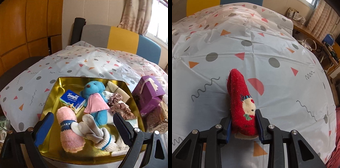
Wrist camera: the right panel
Q1. gripper aperture needed for the red sock at (241, 102)?
A1. roughly 1.2 inches

Q2. For my depth test, please say which of the tablecloth at (194, 77) and the red sock at (241, 102) is the farther object.
A2. It would be the tablecloth.

